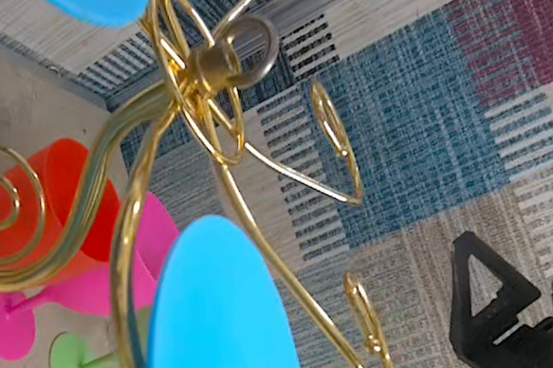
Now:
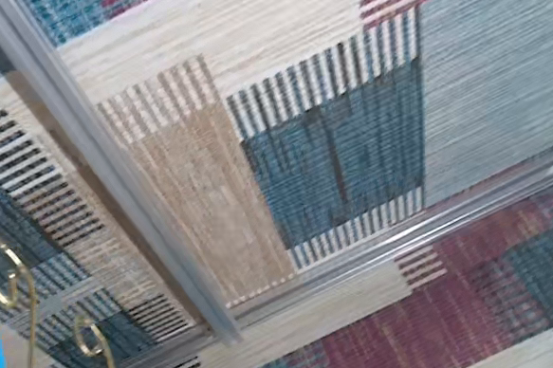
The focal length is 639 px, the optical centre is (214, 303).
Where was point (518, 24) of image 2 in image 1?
out of view
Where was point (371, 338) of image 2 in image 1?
out of view
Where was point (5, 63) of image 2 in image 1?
out of view
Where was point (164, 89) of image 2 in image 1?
out of view
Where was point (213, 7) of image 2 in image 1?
out of view
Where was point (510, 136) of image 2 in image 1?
out of view
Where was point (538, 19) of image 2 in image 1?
out of view
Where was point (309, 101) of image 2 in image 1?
out of view
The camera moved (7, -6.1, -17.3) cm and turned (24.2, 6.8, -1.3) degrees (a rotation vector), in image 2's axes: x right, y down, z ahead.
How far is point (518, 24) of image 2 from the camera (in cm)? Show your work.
Match in image 1: out of view, so can't triangulate
Depth by eye: about 71.4 cm
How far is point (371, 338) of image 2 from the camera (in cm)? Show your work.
Match in image 1: out of view, so can't triangulate
Depth by eye: about 100.1 cm
